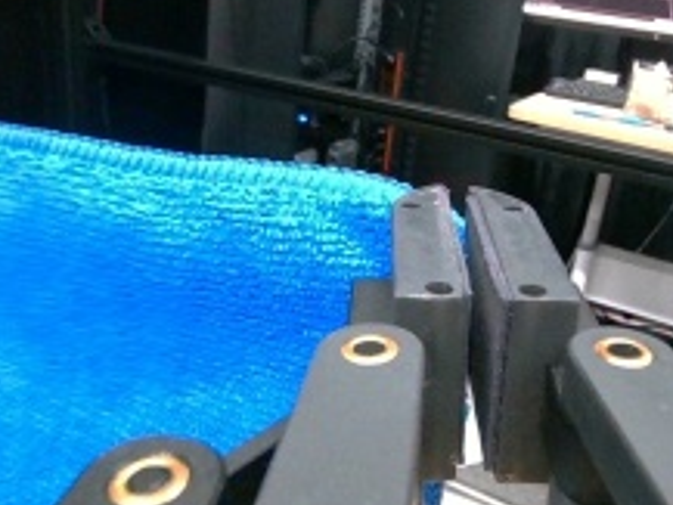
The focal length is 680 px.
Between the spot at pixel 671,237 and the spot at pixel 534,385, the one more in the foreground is the spot at pixel 534,385.
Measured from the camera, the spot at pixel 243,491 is 6.7 cm away.
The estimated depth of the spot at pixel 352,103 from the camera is 108.5 cm.
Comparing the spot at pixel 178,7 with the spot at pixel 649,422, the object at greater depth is the spot at pixel 178,7.
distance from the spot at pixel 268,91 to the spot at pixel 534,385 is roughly 111.8 cm
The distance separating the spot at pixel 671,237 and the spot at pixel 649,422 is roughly 185.9 cm.
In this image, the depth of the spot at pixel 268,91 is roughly 115.0 cm.
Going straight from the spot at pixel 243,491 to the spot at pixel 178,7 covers 140.8 cm.
